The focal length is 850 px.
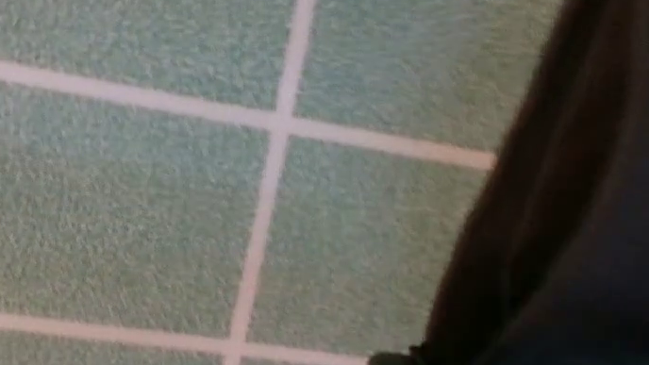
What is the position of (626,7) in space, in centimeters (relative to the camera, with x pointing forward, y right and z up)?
(13.3, 4.6, 2.7)

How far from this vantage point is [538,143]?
13.7 centimetres

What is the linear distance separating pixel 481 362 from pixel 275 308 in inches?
1.42

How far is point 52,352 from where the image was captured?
133 millimetres

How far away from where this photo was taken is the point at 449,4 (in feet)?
0.426

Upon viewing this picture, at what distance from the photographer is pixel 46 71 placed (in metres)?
0.121

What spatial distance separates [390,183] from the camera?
0.136 m

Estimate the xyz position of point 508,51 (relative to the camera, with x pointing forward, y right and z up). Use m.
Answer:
(0.134, 0.028, 0.020)

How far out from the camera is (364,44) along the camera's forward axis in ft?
0.423

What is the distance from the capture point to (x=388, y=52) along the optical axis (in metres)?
0.130

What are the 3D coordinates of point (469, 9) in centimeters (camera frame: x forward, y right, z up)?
(13.1, 2.2, 2.6)

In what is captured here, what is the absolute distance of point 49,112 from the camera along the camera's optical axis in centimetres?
12.3

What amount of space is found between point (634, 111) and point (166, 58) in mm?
72

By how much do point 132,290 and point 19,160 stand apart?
26 millimetres

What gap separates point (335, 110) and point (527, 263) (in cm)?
4.1

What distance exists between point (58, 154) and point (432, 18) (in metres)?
0.059

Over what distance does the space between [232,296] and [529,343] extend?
49 mm

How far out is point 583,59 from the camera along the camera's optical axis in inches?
5.33
